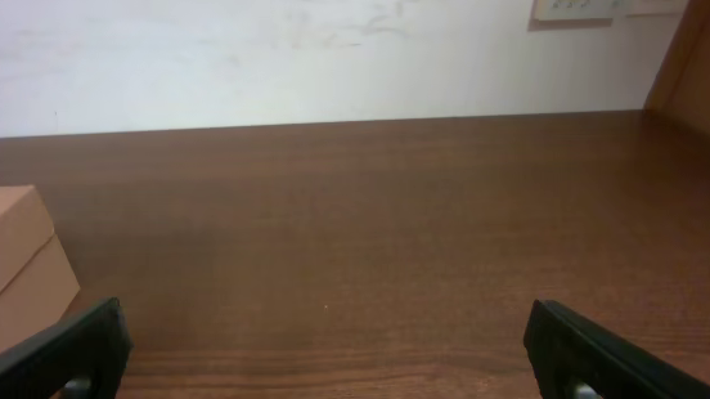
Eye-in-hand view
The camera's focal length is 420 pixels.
**Question:** Distance of the tan cardboard box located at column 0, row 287 from the lens, in cm?
**Answer:** 25.4

**Question:** Would the gripper have to move left or right to meet the tan cardboard box?
**Answer:** left

